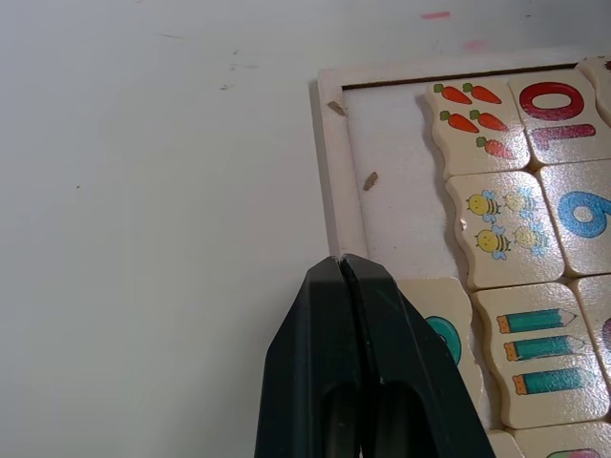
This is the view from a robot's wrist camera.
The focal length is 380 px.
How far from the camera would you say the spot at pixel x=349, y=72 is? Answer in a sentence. The spot at pixel x=349, y=72 lies at roughly 138 millimetres from the camera.
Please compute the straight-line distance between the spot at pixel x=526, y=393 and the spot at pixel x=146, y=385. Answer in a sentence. Measured point to point, the spot at pixel x=526, y=393 and the spot at pixel x=146, y=385 are 101 millimetres apart.
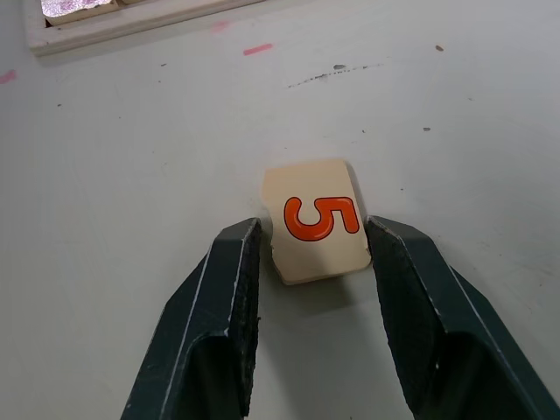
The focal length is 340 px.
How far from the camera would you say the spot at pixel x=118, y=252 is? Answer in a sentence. The spot at pixel x=118, y=252 lies at roughly 100 millimetres from the camera.
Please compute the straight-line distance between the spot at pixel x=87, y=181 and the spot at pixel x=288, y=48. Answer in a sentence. Measured point to point, the spot at pixel x=87, y=181 and the spot at pixel x=288, y=48 are 85 millimetres apart.
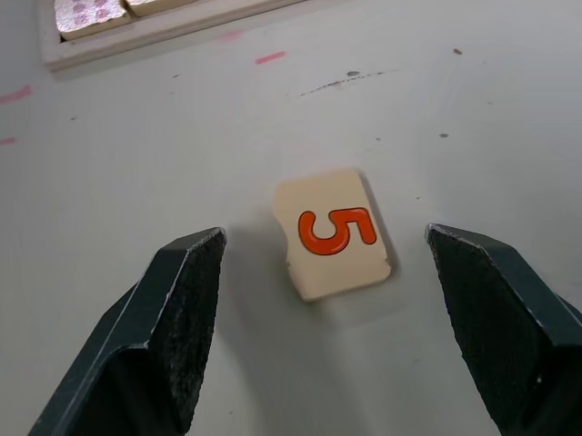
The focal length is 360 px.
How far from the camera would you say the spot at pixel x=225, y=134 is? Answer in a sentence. The spot at pixel x=225, y=134 lies at roughly 119 millimetres from the camera.
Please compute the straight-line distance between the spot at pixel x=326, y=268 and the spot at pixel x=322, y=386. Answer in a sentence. Measured point to point, the spot at pixel x=326, y=268 and the spot at pixel x=322, y=386 are 29 millimetres apart.
